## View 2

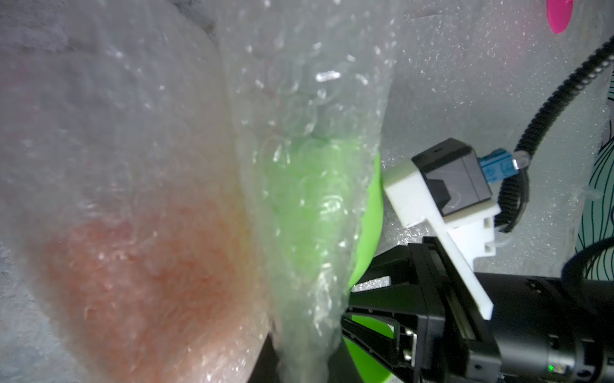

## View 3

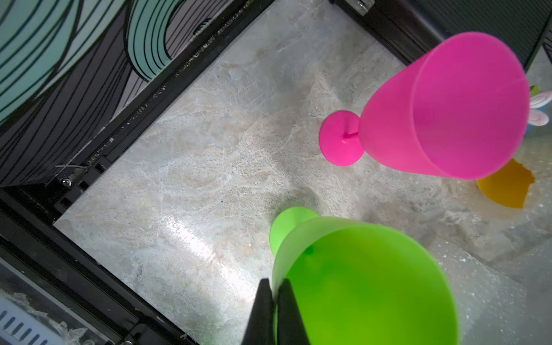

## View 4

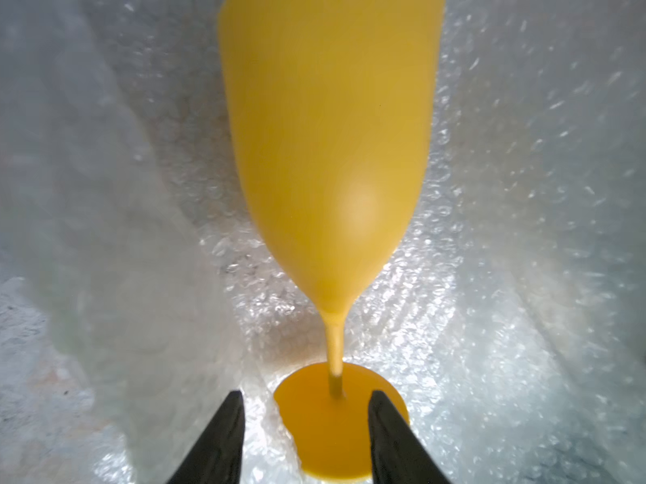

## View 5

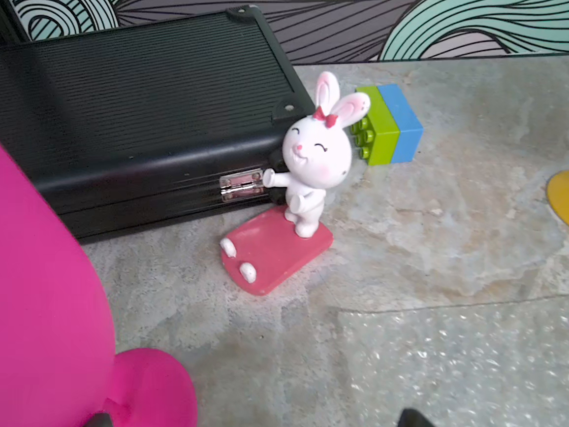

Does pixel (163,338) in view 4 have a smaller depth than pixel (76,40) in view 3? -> Yes
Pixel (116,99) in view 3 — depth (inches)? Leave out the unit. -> 9.8
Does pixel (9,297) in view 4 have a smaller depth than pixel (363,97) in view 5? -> Yes
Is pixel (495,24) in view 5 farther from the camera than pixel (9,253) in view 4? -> Yes
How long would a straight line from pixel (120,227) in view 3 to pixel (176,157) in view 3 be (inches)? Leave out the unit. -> 4.4
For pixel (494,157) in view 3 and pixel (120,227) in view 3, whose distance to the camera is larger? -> pixel (120,227) in view 3
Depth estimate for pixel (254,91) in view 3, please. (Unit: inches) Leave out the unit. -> 10.2
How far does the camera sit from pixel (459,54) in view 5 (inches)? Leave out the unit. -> 17.4
